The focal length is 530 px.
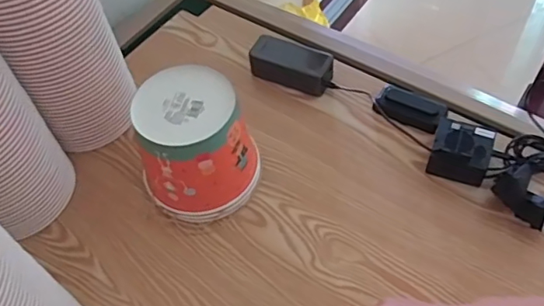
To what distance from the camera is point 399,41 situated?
231.8 centimetres

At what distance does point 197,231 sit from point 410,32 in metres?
1.856

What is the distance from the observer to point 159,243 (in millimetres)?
703

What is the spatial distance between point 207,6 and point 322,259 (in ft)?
1.816

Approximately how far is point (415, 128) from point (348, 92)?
11.9cm

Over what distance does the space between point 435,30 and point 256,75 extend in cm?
169.8

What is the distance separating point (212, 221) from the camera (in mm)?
717

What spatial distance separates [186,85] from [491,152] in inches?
16.53

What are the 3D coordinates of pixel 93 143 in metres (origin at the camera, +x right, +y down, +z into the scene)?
(-0.271, -0.015, 0.799)

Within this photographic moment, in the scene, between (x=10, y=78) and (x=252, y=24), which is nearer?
(x=10, y=78)

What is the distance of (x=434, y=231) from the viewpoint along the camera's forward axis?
68.9 cm

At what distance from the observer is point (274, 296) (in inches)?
25.62

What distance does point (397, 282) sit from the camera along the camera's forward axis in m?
0.651

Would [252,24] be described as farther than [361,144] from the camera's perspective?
Yes

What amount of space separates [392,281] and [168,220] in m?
0.306

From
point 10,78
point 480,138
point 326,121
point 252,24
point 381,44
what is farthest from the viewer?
point 381,44

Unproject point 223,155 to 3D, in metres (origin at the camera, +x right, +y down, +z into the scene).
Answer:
(-0.060, 0.003, 0.648)

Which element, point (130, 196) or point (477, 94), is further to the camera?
point (477, 94)

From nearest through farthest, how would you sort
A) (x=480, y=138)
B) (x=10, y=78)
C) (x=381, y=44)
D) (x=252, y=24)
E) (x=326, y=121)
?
1. (x=10, y=78)
2. (x=480, y=138)
3. (x=326, y=121)
4. (x=252, y=24)
5. (x=381, y=44)

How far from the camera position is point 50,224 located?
2.391 feet

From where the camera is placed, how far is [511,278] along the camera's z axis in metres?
0.643

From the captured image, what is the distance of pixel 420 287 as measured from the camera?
25.35 inches

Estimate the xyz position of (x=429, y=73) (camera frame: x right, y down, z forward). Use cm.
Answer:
(25.7, -13.0, 85.7)
